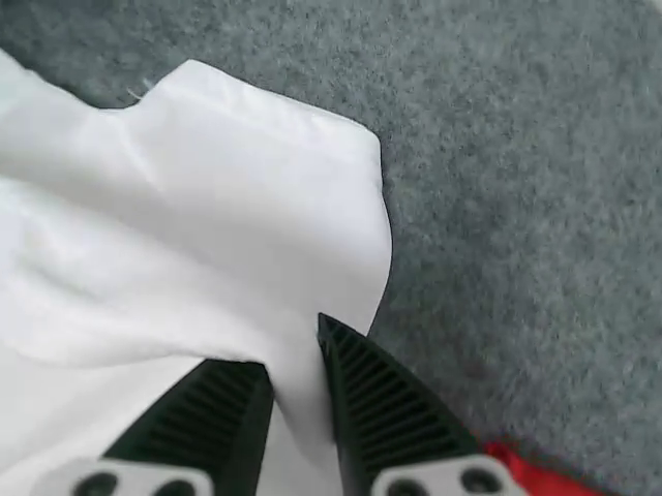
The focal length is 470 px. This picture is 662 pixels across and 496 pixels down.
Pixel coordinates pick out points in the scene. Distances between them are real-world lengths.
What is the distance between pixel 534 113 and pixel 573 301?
105 millimetres

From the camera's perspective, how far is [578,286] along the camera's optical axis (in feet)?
0.852

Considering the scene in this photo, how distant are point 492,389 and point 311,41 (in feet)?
0.632

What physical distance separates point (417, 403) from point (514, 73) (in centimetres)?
21.3

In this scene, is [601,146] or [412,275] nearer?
[412,275]

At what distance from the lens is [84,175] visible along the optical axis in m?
0.168

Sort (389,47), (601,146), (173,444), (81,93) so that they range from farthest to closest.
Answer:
(601,146) > (389,47) > (81,93) > (173,444)

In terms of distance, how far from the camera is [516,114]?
0.816ft

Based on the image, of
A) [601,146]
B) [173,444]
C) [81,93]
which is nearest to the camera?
[173,444]

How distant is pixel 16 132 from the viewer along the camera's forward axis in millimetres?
163

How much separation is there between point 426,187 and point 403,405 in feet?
0.503

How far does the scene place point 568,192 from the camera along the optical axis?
10.18 inches

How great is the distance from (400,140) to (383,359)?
0.143 metres

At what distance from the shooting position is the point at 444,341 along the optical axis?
9.17 inches

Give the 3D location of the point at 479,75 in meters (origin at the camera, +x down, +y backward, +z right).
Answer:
(-0.089, -0.242, 0.071)

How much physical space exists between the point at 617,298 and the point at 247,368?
0.794 ft

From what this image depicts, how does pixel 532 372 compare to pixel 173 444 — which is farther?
pixel 532 372

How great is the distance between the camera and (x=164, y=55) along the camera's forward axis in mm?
193

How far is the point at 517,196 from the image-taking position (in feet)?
0.814

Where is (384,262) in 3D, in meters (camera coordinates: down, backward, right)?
(0.006, -0.208, 0.019)

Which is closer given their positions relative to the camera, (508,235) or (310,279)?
(310,279)

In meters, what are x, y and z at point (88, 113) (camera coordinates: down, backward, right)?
(-0.051, -0.175, -0.094)

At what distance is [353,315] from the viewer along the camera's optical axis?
202 mm
